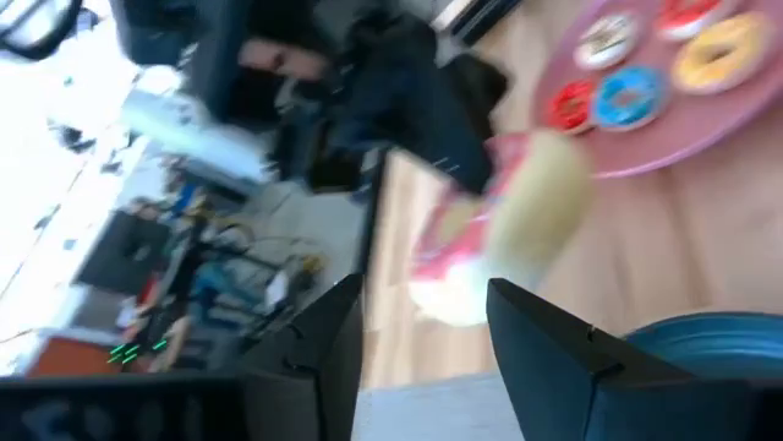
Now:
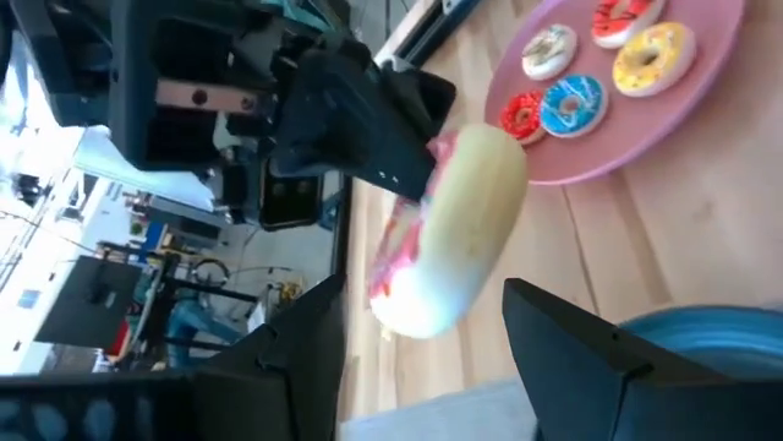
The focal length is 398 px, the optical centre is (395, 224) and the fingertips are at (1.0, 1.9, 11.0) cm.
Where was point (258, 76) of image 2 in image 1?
[330, 42]
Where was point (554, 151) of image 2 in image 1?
[602, 143]
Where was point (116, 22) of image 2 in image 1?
out of view
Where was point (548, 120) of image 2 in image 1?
[599, 112]
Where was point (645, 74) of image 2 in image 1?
[711, 70]
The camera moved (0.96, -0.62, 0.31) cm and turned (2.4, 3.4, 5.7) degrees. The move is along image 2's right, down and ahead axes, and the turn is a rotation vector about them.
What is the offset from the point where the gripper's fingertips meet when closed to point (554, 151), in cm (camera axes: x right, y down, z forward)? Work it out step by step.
Match in image 1: (602, 143)
Lens distortion: small
Without the rotation = (602, 143) rotated by (-2.4, -3.4, -5.7) degrees = (563, 144)
Disparity in x = 563 - 554 = 9 px, too small to triangulate
Depth by eye ≈ 32.3 cm
Right of the camera ≈ 13.1 cm
Down from the camera ≈ -6.0 cm
From the fingertips = (right, down, depth) - fingertips = (13.1, -6.0, 32.3) - (1.0, 1.9, 11.0) = (12.1, -7.9, 21.3) cm
Between the fingers? no
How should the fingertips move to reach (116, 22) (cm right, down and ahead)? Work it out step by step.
Match in image 1: out of view, so can't triangulate
Depth by eye ≈ 12.3 cm
Right of the camera = (x - centre x) * depth / focal length = (116 - 395) * 12.3 / 398 = -8.6 cm
Down from the camera = (y - centre y) * depth / focal length = (22 - 224) * 12.3 / 398 = -6.2 cm
From the fingertips = (right, down, depth) - fingertips = (-8.6, -6.2, 12.3) - (1.0, 1.9, 11.0) = (-9.6, -8.1, 1.3) cm
Between the fingers? no
